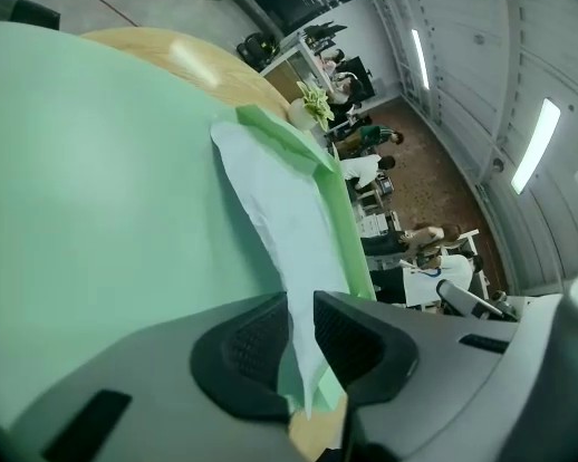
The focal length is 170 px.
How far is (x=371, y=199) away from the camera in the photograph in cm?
324.1

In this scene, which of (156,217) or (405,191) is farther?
(405,191)

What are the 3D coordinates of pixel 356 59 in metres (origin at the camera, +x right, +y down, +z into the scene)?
(1.651, -4.186, 2.750)

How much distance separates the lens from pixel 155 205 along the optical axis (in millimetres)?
100

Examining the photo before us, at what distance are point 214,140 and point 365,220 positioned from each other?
303.5 cm

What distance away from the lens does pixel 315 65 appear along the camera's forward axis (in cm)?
113.7

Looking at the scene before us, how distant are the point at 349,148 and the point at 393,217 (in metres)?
1.514

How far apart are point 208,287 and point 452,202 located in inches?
148.40

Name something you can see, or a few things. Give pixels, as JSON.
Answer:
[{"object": "folder", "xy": [83, 174]}]

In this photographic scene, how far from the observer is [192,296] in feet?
0.375

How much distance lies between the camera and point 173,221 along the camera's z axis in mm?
110

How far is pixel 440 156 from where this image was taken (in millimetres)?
2593

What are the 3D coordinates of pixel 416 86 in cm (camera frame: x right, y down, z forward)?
(314.9, -348.2, 261.9)

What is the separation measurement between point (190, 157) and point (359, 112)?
18.060 ft

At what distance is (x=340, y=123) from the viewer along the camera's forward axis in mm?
3779

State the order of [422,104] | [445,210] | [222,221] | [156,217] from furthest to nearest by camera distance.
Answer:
[422,104] > [445,210] > [222,221] > [156,217]

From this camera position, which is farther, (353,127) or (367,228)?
(353,127)

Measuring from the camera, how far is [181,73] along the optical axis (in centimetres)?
11.7
